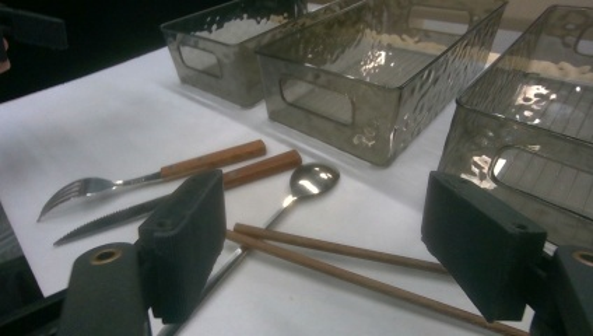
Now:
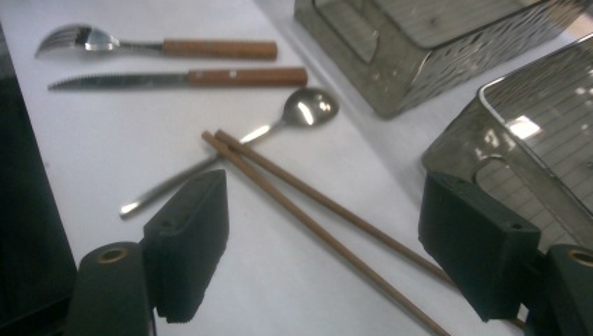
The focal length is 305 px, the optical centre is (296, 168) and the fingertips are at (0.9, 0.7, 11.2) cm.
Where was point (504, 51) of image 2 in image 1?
[452, 85]
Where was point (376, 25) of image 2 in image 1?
[345, 91]
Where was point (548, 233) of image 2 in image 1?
out of view
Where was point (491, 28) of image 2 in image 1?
[436, 64]
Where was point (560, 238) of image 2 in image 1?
out of view
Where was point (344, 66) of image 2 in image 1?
[328, 139]
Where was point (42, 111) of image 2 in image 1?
[48, 268]
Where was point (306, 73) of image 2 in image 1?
[298, 153]
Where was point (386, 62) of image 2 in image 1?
[366, 117]
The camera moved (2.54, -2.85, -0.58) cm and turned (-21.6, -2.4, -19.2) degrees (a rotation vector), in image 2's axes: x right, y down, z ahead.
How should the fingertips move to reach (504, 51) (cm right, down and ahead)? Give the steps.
In image 1: (452, 85)
Lens distortion: small
Without the rotation = (452, 85) rotated by (21.6, 2.4, 19.2) degrees = (539, 14)
Disparity in y = 14 - 51 = -37 px
Pixels from centre = 14 - 168 = -154 px
Depth = (focal length * move down - pixels from centre * move ahead) / disparity = (305 * (-2.85) - (-154) * (-0.58)) / (-37) = (-869.25 - 89.32) / (-37) = -958.57 / (-37) = 25.9 cm
Right of the camera: about 17.9 cm
Down from the camera: about -10.0 cm
From the fingertips = (right, down, depth) - fingertips = (17.9, -10.0, 25.9) - (0.9, 0.7, 11.2) = (17.0, -10.7, 14.7) cm
Between the fingers? no
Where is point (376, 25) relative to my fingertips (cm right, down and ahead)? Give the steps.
In image 1: (345, 91)
Lens distortion: small
Without the rotation = (345, 91) rotated by (21.6, 2.4, 19.2) degrees = (417, -22)
Disparity in y = -22 - 25 = -47 px
Pixels from centre = -22 - 168 = -190 px
Depth = (focal length * move down - pixels from centre * move ahead) / disparity = (305 * (-2.85) - (-190) * (-0.58)) / (-47) = (-869.25 - 110.2) / (-47) = -979.45 / (-47) = 20.8 cm
Right of the camera: about 5.6 cm
Down from the camera: about -9.8 cm
From the fingertips = (right, down, depth) - fingertips = (5.6, -9.8, 20.8) - (0.9, 0.7, 11.2) = (4.7, -10.5, 9.6) cm
Between the fingers? no
